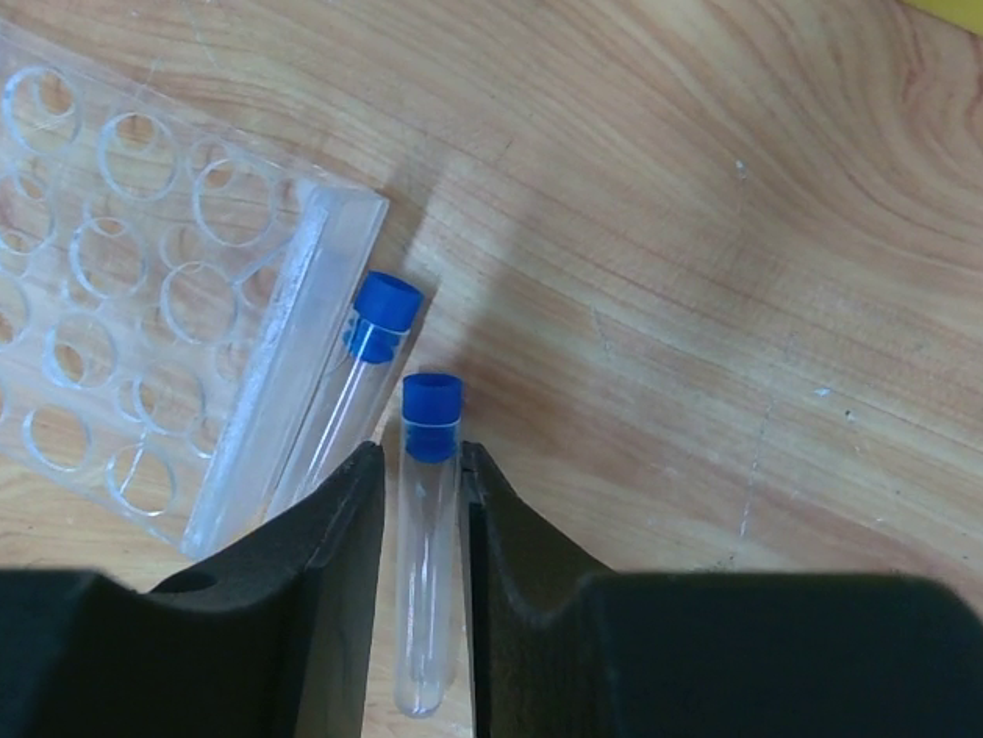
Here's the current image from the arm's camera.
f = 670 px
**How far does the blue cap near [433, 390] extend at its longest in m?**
0.019 meters

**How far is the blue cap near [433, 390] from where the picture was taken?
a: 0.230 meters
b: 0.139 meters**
b

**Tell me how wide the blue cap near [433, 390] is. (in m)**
0.012 meters

